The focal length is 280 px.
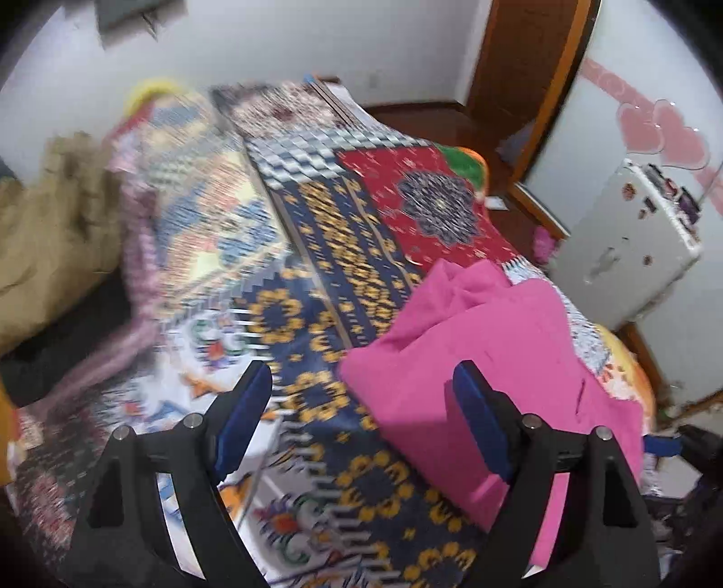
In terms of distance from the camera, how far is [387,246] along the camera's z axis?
24.6 centimetres

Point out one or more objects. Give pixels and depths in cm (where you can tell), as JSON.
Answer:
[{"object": "white cabinet", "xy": [627, 253]}, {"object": "bedspread", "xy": [316, 253], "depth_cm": 21.4}]

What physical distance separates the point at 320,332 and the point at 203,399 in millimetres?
105

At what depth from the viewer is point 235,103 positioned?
15.65 inches

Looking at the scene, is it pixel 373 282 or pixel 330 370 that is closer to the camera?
pixel 330 370

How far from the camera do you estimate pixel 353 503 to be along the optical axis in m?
0.122

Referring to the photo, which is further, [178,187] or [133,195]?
[178,187]

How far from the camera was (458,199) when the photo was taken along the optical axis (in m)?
0.321

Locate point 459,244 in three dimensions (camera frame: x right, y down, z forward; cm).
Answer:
(10.4, -5.1, 28.6)

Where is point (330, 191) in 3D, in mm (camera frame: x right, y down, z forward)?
(-31, -95, 251)

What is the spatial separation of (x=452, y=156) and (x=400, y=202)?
0.506ft

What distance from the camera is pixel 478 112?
1.692 meters

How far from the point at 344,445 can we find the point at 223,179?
0.260 m

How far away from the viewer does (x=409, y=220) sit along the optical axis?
10.87 inches

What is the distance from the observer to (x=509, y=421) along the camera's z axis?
2.74 inches

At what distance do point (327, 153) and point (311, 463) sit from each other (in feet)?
0.979

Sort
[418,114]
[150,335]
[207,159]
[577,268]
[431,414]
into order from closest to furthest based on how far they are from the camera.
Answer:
[431,414] → [150,335] → [207,159] → [577,268] → [418,114]

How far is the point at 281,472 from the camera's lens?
13.4cm
